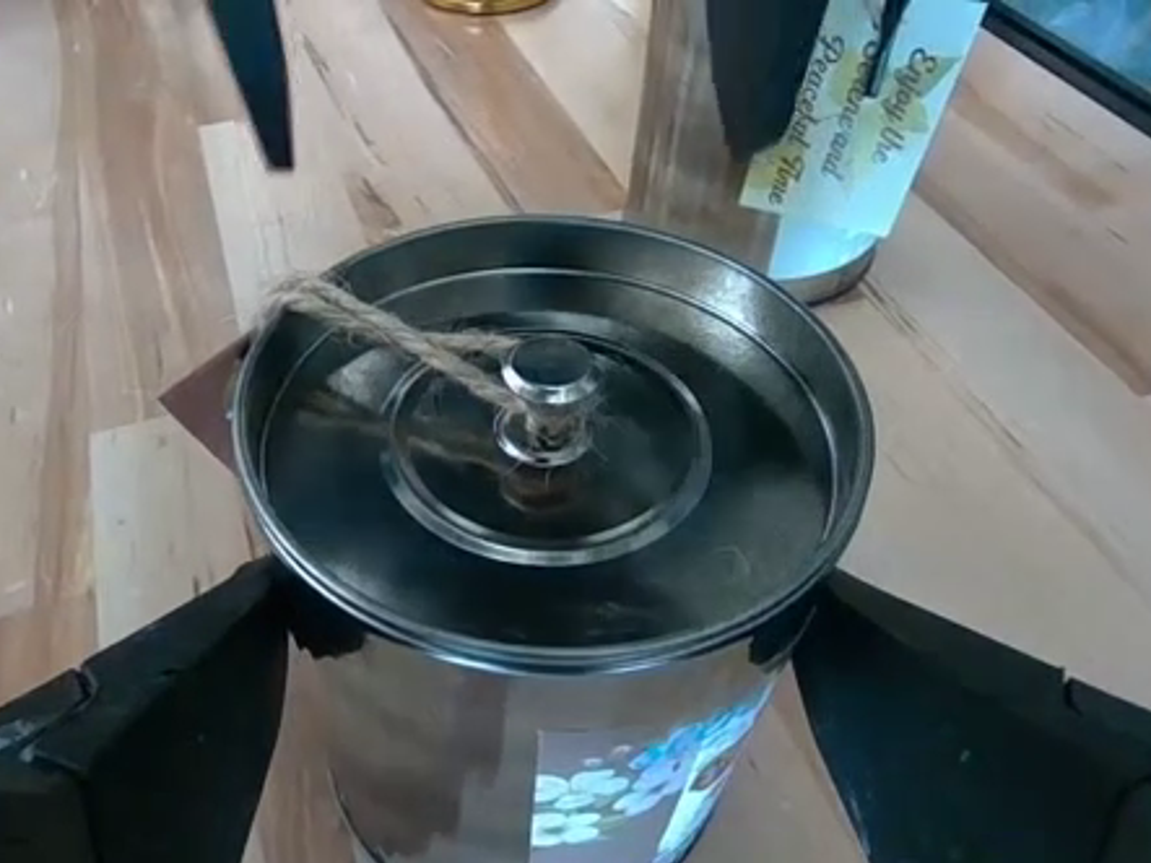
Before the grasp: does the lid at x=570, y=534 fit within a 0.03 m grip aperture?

No.

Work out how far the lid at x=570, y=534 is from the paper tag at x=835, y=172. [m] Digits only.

0.149

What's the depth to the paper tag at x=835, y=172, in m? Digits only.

0.197

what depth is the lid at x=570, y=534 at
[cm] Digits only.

9.5

